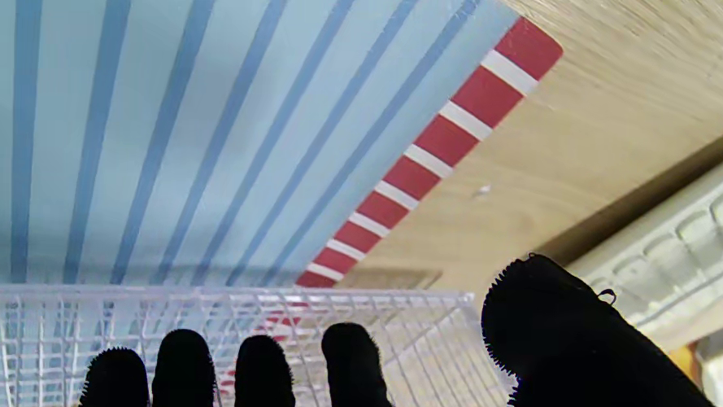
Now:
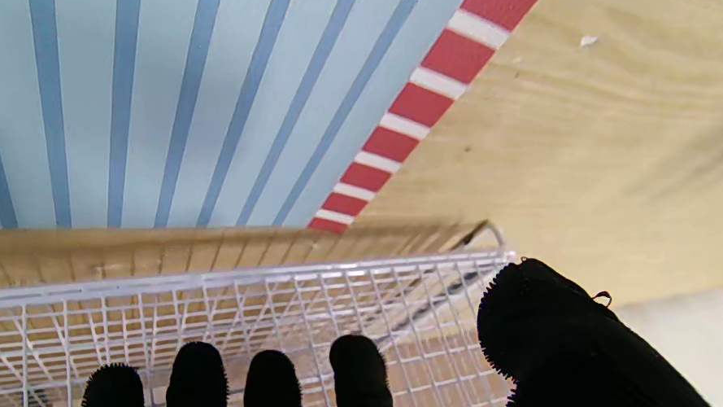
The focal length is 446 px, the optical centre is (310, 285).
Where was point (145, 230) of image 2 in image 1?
hidden
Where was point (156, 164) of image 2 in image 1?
hidden
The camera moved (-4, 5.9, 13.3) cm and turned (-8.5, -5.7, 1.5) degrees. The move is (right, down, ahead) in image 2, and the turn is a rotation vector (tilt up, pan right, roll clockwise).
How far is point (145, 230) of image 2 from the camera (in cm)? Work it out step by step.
Same point in image 1: hidden, so can't triangulate
Estimated depth ≈ 19.1 cm
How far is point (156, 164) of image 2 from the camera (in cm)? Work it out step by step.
Same point in image 1: hidden, so can't triangulate
Estimated depth ≈ 15.6 cm
